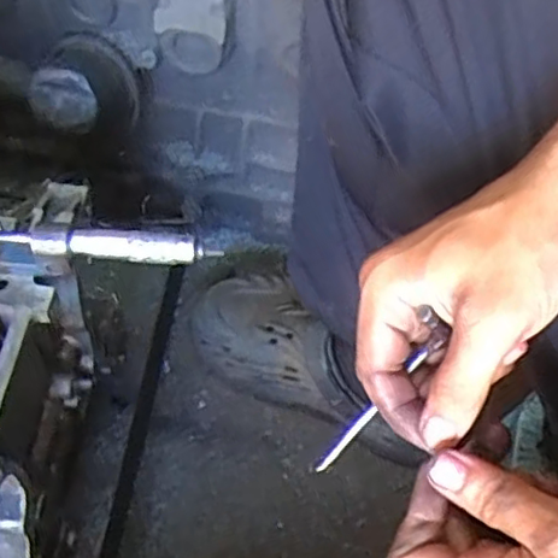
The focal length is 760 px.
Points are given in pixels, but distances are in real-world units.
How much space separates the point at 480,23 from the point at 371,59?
6.0 centimetres

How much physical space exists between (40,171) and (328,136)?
1.380 ft

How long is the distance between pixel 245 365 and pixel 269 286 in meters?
0.081

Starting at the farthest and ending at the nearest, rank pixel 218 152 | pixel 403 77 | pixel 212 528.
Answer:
1. pixel 218 152
2. pixel 212 528
3. pixel 403 77

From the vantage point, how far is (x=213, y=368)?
710 millimetres

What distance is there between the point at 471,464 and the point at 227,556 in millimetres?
395

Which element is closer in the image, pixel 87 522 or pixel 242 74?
pixel 87 522

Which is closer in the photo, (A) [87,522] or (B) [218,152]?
(A) [87,522]

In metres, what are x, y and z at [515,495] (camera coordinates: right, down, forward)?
(0.089, 0.082, 0.285)

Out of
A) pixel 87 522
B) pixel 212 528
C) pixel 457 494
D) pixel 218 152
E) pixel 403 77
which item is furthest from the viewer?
pixel 218 152

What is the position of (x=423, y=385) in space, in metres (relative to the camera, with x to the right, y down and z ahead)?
(0.065, 0.048, 0.339)

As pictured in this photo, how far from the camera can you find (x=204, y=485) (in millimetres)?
668

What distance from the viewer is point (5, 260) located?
0.444 m

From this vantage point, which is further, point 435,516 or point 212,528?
point 212,528

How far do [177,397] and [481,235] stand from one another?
1.513 ft

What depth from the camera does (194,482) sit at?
2.193 ft

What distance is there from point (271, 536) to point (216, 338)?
180 millimetres

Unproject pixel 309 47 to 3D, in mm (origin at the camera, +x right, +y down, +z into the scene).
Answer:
(19, -150, 493)

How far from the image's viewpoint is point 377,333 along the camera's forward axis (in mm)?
325

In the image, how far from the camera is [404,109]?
16.31 inches

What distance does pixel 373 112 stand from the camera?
430 mm

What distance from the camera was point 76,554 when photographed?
22.30 inches

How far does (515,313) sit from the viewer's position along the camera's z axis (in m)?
0.292
